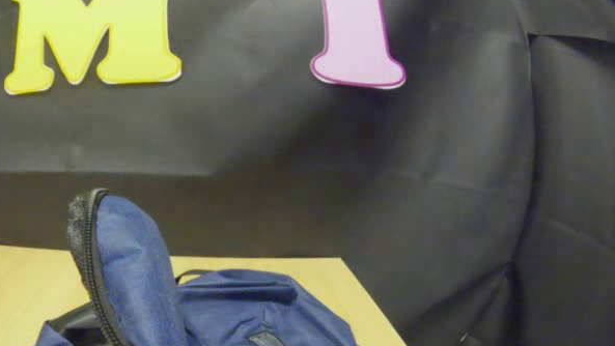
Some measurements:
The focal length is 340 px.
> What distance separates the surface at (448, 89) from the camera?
59.9 cm
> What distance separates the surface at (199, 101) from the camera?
52.5 cm
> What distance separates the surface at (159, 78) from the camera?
51.1 cm
